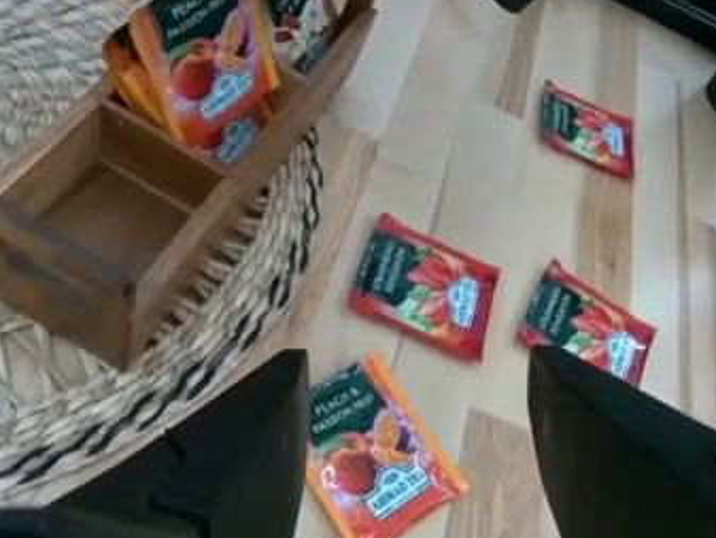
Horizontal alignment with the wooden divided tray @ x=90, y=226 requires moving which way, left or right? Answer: Left.
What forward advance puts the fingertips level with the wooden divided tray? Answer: 7.9 inches.
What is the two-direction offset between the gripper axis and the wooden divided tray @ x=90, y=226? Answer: Left: 5.2 inches, down: 1.4 inches.
